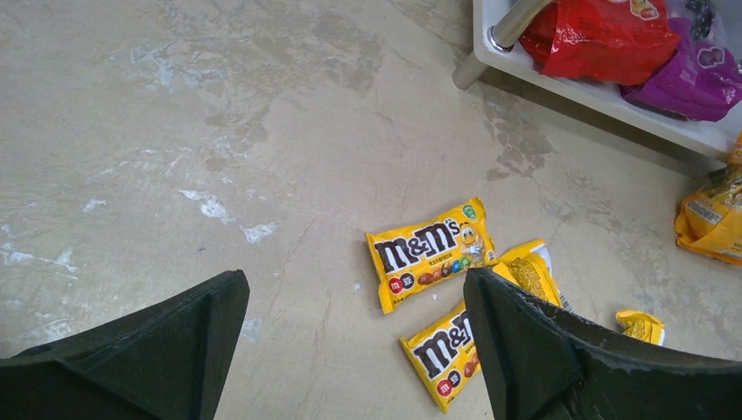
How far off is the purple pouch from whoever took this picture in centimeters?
About 38.1 centimeters from the camera.
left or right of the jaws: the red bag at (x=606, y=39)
I'm going with right.
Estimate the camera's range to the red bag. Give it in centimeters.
The depth is 32.4 centimeters.
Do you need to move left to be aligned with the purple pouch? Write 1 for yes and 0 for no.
0
